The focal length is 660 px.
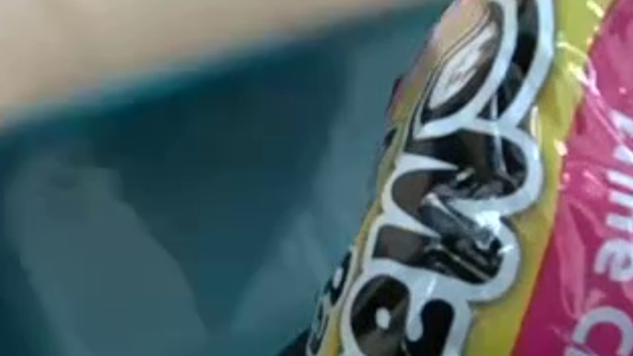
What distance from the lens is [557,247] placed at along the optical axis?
66 mm

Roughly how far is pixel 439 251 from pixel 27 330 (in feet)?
0.478

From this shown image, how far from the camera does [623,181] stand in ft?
0.224

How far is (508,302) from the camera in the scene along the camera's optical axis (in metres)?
0.066

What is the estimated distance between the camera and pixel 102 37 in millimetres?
163

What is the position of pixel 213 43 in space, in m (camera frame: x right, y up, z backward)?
(-0.026, 0.034, -0.173)

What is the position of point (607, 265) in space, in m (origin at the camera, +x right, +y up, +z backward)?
(0.030, -0.009, -0.066)

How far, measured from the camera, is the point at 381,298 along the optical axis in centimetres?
7.1

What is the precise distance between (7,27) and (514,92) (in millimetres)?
127

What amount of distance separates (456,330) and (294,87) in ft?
0.410

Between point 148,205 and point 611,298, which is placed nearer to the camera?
point 611,298

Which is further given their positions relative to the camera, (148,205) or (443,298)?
(148,205)

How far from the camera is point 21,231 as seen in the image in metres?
0.173

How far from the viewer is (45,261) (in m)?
0.177

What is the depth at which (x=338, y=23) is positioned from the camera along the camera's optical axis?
18.3cm

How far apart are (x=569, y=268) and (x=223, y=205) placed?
0.129 metres

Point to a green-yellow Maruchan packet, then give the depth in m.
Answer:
[563, 223], 0.067 m

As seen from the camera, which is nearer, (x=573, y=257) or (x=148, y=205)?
(x=573, y=257)
